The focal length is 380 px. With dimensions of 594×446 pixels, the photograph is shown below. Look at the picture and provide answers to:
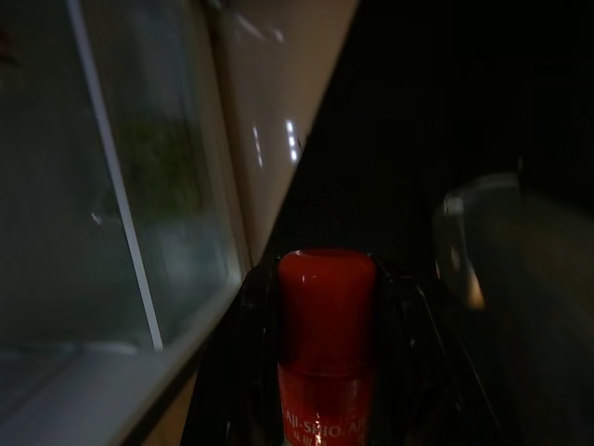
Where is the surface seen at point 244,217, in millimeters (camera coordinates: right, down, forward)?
(-102, -8, 697)

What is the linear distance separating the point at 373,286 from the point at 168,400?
436mm

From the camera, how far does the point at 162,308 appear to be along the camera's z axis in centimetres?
52.0

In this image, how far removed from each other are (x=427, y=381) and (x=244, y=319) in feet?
0.116

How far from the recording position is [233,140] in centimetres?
68.7

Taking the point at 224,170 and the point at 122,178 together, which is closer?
the point at 122,178

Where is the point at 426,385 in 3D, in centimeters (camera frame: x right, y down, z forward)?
(2.2, 2.8, 6.4)

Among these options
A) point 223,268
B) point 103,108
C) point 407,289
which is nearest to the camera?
point 407,289

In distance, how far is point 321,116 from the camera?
25.56 inches

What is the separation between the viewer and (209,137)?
647 mm

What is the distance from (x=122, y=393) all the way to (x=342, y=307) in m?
0.440

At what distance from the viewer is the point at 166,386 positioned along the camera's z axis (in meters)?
0.449

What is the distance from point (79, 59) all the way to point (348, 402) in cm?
48.3

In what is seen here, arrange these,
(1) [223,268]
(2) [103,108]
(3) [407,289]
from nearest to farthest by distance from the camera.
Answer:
1. (3) [407,289]
2. (2) [103,108]
3. (1) [223,268]

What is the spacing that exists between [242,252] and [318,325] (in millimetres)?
627

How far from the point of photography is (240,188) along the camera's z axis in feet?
2.272

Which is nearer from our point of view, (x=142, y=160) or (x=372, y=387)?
(x=372, y=387)

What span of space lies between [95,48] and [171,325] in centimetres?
36.1

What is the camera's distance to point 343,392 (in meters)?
0.089

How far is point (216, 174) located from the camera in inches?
25.85

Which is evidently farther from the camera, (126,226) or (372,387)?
(126,226)

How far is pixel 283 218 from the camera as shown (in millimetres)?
681

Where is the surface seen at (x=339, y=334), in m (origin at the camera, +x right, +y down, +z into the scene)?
(0.009, 0.025, 0.085)
